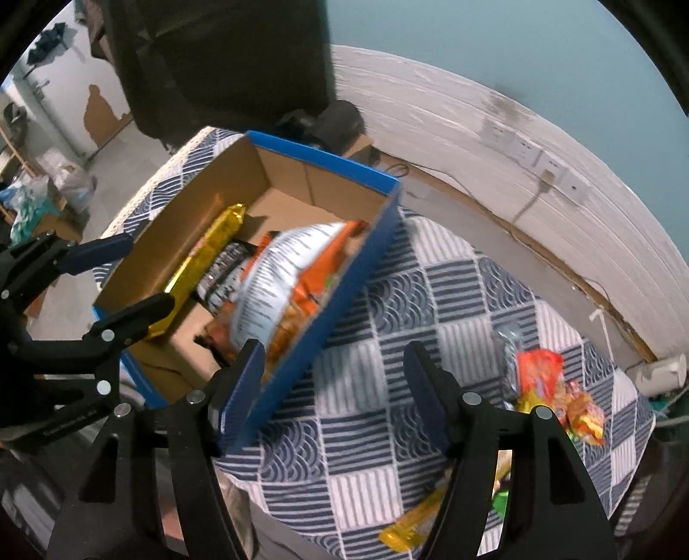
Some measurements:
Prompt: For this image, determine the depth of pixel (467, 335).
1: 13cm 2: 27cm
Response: 2

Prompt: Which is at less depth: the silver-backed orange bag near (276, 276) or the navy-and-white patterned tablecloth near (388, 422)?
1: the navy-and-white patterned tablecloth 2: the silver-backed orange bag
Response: 2

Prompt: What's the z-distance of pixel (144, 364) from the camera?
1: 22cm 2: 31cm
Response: 1

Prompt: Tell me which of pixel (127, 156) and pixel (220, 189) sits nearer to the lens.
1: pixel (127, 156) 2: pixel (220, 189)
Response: 2

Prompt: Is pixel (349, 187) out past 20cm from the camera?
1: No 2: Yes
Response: 2

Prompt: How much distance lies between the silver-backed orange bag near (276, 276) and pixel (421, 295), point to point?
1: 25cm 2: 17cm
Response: 2

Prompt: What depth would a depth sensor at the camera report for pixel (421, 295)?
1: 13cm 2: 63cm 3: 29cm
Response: 3

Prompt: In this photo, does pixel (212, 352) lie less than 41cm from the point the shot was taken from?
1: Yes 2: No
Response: 1

